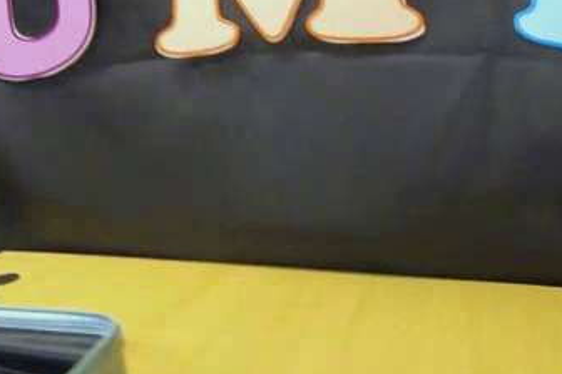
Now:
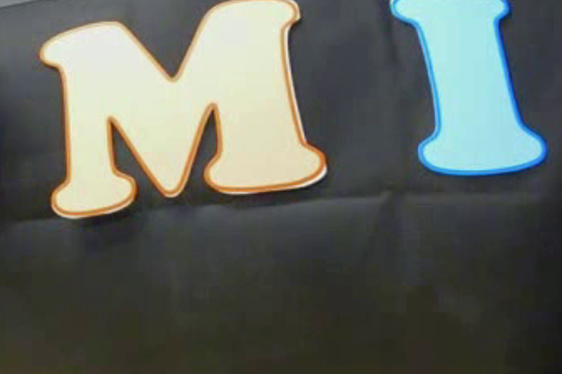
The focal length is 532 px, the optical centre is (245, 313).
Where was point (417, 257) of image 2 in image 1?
[512, 121]
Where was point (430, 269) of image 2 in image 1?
[525, 135]
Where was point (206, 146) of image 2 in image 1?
[309, 0]
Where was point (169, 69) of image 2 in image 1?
out of view
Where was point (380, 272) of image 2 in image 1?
[476, 132]
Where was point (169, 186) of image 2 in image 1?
[272, 32]
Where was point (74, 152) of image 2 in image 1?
[180, 2]
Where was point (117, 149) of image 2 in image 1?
[223, 0]
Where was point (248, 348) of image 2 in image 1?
[338, 198]
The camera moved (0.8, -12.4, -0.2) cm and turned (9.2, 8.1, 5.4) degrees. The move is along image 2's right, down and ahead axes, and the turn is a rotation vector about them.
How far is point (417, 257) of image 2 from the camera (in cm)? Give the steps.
Match in image 1: (512, 121)
Lens distortion: too large to triangulate
Estimated depth: about 66.2 cm
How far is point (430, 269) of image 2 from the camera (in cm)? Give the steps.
Match in image 1: (525, 135)
Lens distortion: too large to triangulate
Estimated depth: about 66.4 cm
